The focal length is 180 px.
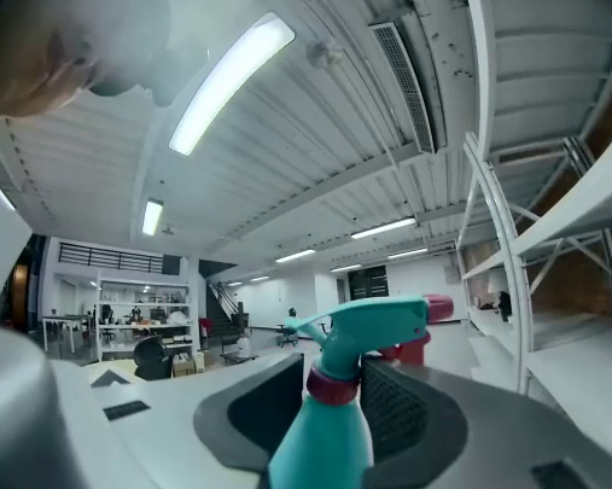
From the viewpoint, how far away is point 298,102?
1382 mm

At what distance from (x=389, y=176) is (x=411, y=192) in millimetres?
637

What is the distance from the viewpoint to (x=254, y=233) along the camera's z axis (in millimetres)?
3587

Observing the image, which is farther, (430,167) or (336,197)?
(336,197)

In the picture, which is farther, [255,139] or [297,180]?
[297,180]

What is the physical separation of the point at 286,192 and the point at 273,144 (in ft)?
2.946

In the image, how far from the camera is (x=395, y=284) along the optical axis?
535.2cm

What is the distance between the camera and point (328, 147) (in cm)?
189.9

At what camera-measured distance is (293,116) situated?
1519 millimetres

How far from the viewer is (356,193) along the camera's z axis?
272.8 cm

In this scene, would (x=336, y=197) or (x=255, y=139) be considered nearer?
(x=255, y=139)

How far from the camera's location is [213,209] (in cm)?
288.5

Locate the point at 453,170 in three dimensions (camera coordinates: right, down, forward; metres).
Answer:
(2.042, -1.118, 2.048)

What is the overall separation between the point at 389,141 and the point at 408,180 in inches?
33.89

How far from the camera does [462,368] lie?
1.791 metres

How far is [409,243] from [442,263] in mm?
1395

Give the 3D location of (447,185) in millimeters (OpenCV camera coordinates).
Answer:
(2221, -1019, 2388)

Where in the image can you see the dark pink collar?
[332,385]
